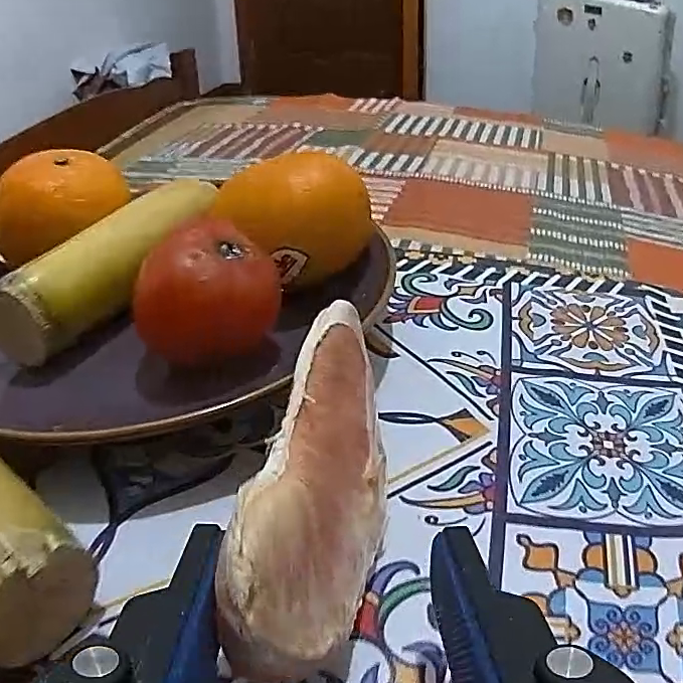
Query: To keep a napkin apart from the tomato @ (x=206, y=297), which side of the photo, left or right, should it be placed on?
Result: right
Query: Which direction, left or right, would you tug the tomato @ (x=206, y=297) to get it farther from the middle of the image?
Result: left
